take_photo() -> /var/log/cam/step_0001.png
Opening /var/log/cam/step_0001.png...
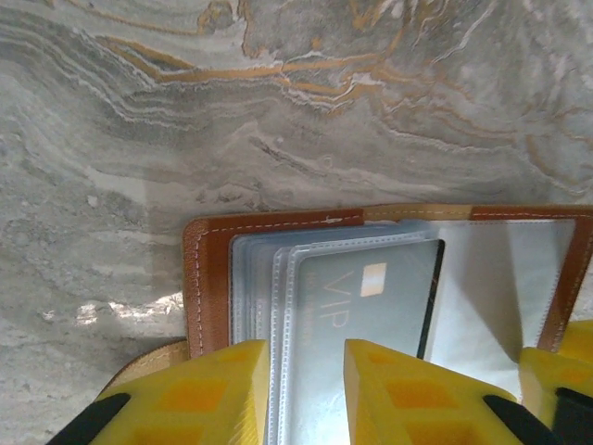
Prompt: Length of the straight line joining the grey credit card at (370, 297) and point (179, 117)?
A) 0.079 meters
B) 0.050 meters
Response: A

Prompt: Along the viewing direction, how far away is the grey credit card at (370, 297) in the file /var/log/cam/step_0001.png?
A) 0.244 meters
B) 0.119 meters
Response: B

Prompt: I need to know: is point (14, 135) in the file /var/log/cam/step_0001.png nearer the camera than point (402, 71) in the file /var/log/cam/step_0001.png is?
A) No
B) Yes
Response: B

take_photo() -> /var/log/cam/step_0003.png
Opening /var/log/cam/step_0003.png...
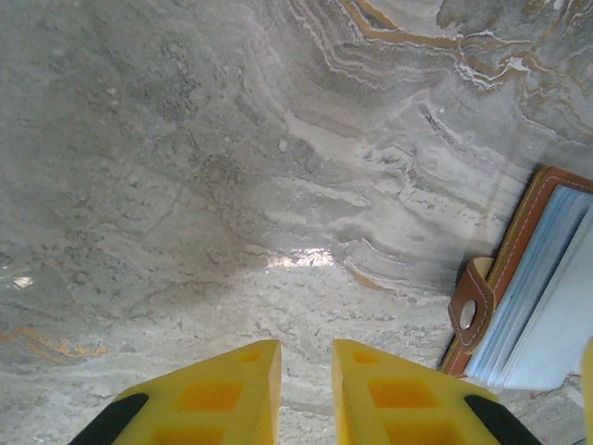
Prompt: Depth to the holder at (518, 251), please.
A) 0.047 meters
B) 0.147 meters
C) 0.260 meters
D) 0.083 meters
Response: B

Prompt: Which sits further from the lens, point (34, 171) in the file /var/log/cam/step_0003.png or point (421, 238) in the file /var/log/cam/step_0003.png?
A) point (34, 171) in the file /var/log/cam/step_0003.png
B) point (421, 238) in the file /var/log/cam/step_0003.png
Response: B

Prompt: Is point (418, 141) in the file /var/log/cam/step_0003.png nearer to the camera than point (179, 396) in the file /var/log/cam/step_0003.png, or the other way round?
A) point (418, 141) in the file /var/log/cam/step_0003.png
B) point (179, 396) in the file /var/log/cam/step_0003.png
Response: B

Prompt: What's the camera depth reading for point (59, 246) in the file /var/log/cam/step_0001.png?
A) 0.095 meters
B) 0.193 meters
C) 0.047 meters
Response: A

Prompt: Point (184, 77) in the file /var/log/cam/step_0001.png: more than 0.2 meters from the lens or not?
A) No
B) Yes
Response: A

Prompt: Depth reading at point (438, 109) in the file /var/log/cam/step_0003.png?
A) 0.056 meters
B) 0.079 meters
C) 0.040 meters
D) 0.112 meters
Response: D

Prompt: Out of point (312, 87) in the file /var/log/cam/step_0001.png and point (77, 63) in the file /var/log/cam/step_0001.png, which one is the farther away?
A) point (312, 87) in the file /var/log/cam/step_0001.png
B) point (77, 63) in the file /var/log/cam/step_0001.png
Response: A

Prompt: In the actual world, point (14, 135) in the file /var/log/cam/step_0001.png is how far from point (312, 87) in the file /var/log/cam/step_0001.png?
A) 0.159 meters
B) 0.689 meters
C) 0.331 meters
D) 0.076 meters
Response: D

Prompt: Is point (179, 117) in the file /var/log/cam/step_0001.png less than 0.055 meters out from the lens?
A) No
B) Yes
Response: A

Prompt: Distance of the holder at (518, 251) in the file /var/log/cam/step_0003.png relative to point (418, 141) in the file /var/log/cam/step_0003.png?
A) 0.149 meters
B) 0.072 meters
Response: B

